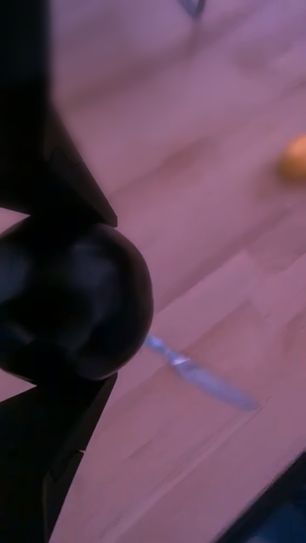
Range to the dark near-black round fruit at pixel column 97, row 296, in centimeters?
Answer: 7.3 centimetres
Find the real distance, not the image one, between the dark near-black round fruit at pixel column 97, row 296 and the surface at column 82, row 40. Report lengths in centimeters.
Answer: 42.3 centimetres
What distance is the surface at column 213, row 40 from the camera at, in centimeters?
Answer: 37.3 centimetres
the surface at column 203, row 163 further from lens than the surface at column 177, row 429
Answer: Yes
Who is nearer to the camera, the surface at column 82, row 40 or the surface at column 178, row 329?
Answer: The surface at column 178, row 329
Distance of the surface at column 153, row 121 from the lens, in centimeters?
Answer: 33.5 centimetres
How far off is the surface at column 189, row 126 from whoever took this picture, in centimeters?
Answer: 33.8 centimetres
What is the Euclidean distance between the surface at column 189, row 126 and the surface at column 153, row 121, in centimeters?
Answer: 4.5 centimetres
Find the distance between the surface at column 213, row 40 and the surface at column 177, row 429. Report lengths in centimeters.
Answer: 48.7 centimetres
